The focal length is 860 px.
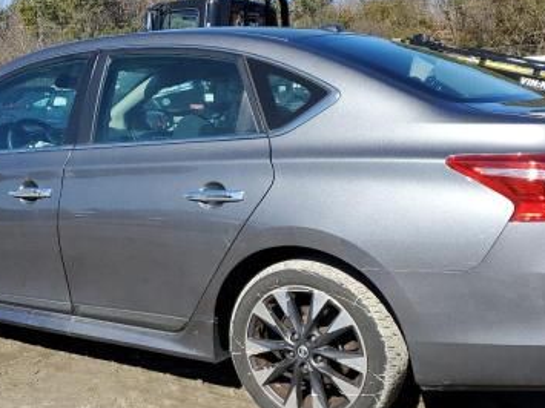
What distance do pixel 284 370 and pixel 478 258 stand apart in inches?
37.8

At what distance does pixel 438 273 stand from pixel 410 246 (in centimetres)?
14

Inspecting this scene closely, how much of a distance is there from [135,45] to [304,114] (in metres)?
1.03

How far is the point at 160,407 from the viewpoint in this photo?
391 cm

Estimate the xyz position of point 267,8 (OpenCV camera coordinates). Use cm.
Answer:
(-8, -309, 1384)

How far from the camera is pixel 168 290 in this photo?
377cm

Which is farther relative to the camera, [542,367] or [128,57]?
[128,57]

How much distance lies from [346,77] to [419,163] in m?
0.53

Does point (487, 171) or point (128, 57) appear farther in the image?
point (128, 57)

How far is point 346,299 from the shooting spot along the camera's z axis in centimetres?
333

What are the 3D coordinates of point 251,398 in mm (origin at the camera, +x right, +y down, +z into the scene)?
(-96, 873, 3833)

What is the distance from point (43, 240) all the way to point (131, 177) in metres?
0.61

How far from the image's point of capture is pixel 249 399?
13.1 ft

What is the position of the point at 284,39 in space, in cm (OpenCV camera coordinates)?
(5, -72, 381)

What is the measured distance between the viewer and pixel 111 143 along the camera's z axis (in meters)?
4.00

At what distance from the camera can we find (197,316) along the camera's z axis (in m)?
3.71

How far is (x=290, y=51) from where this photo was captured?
3.69m

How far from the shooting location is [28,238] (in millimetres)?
4173

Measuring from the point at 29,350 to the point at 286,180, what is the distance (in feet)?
6.97

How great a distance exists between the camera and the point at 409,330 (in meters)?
3.25

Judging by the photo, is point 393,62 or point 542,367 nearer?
point 542,367
